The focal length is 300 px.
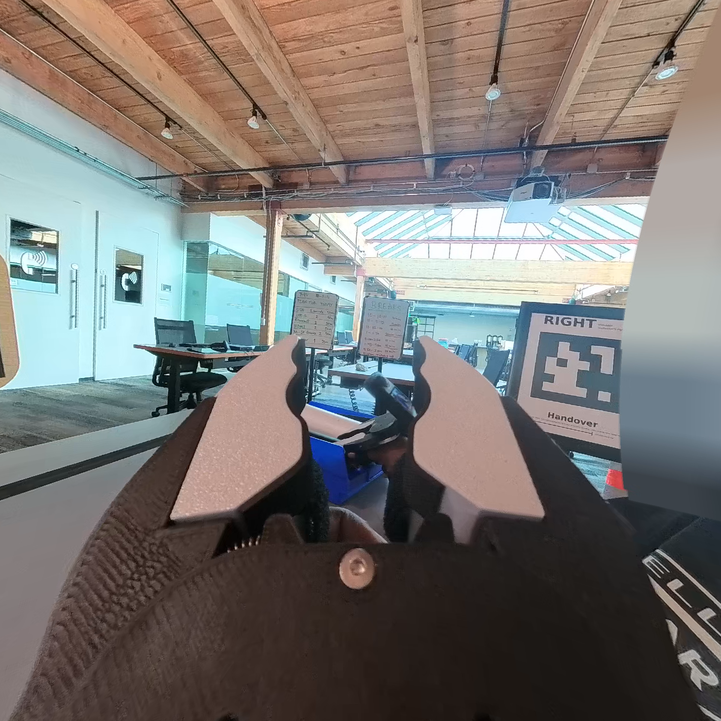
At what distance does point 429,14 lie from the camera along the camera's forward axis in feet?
7.53

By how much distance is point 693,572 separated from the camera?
0.735 feet

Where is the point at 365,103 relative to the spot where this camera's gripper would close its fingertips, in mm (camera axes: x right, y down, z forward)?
(51, -2739, 3096)

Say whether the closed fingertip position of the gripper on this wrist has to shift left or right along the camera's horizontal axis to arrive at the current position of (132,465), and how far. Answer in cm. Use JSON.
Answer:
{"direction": "left", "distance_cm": 42.4}

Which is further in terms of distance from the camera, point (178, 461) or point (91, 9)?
point (91, 9)

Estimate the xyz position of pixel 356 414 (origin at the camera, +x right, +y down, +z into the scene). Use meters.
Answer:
(-0.010, 0.122, 0.684)

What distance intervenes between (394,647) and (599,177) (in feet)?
16.42

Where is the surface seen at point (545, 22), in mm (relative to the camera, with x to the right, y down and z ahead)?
(1393, -2543, 2274)

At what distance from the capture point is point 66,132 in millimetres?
3728

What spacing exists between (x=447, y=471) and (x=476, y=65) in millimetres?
3844

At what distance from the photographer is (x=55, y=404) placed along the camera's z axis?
315.9 centimetres

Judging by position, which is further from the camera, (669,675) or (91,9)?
(91,9)

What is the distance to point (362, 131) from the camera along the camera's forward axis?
12.122 ft

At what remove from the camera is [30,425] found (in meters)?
2.56

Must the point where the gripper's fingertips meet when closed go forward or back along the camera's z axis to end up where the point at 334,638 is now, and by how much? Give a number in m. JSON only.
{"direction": "back", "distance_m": 0.101}

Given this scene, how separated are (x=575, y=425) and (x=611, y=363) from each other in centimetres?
14.6

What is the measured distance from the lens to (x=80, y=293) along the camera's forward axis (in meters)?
4.12

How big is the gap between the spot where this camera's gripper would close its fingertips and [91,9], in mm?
4089

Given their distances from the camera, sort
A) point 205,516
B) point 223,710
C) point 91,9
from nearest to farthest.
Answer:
point 223,710
point 205,516
point 91,9

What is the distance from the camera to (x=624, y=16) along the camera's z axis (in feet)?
7.17

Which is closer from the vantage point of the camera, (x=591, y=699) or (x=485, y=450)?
(x=591, y=699)

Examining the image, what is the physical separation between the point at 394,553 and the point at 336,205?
16.813ft

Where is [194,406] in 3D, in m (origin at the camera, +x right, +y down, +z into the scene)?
(-1.657, 0.455, 3.016)

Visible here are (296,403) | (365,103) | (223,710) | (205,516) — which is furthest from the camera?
(365,103)

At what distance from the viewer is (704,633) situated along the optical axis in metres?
0.20

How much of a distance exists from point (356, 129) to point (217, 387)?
149.47 inches

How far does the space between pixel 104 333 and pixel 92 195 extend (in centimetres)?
188.3
